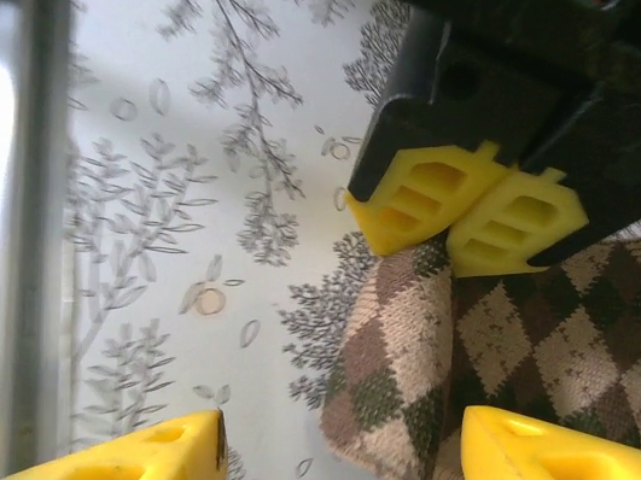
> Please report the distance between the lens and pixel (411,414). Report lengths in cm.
I'd say 10.4 centimetres.
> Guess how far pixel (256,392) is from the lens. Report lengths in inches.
Approximately 5.2 inches.
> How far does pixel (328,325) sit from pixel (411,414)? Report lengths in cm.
My estimate is 4.4 centimetres.
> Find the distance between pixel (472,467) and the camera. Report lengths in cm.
I'd say 8.5 centimetres.
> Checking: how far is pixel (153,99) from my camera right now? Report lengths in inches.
Approximately 5.8 inches.
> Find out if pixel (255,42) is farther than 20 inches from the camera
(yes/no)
No
